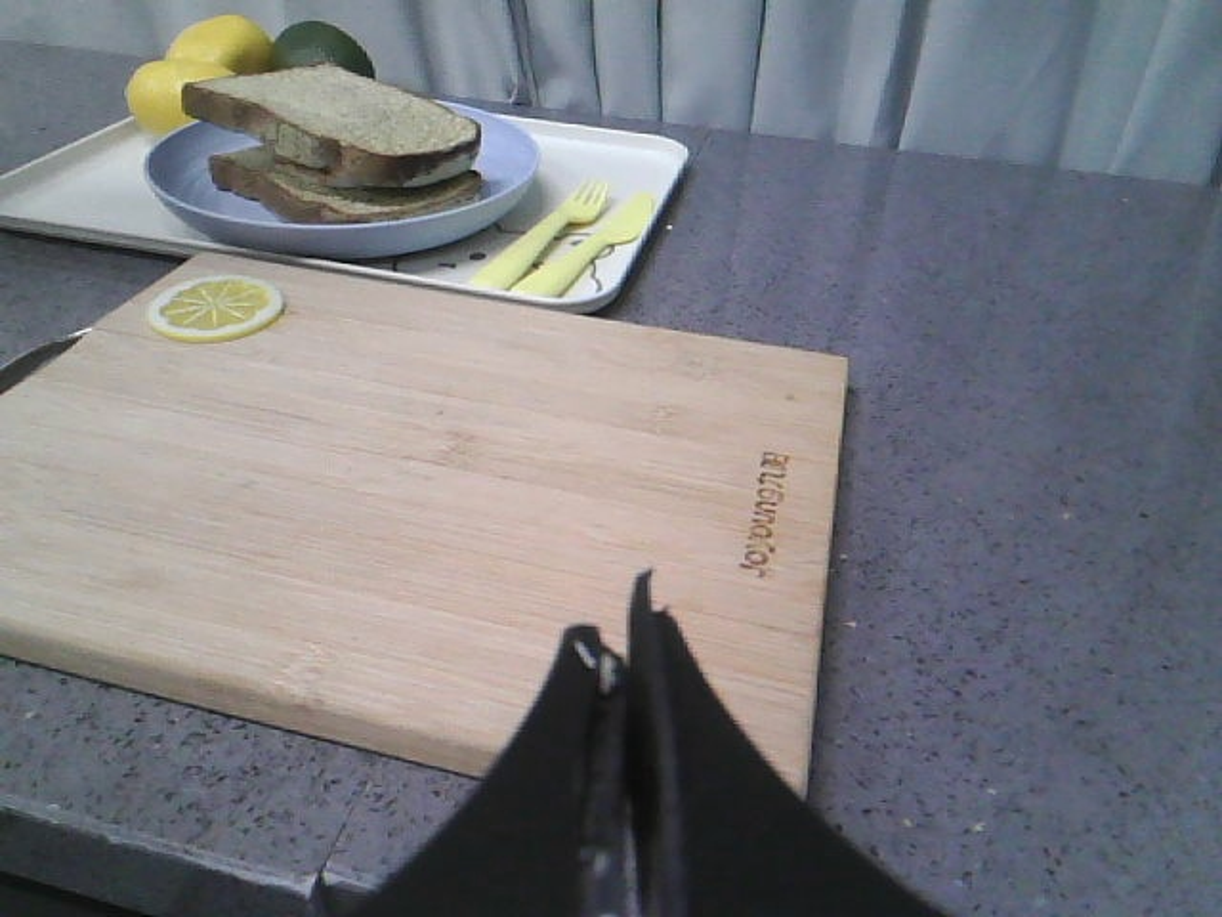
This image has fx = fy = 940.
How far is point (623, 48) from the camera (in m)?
0.733
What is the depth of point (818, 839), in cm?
6.9
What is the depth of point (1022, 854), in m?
0.254
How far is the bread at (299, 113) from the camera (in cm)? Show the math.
True size: about 15.3 cm
Endpoints: (206, 80), (462, 172)
Size in pixels = sqrt((462 - 206)^2 + (172 - 80)^2) = 272 px
Distance from the camera = focal length * true size / size in pixels = 940 * 15.3 / 272 = 52.9 cm
